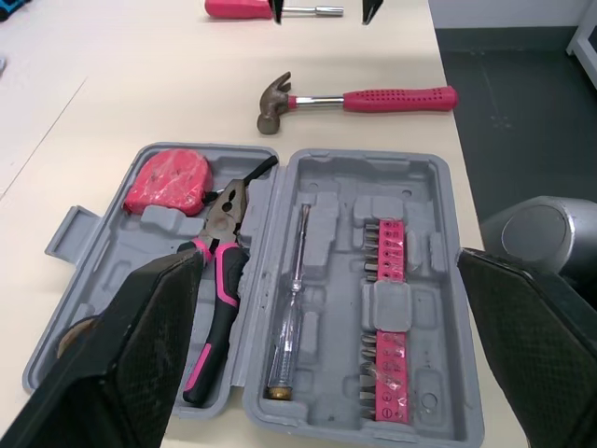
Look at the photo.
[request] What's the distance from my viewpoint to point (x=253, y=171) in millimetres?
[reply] 284 millimeters
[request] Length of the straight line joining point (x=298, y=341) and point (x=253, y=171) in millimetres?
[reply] 135 millimeters
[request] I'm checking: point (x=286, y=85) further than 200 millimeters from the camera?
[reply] yep
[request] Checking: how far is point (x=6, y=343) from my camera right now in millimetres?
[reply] 234 millimeters
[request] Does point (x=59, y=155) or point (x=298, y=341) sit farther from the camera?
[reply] point (x=59, y=155)
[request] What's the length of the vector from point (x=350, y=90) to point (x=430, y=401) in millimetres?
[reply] 279 millimeters
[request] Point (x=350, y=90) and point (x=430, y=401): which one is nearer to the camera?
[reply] point (x=430, y=401)
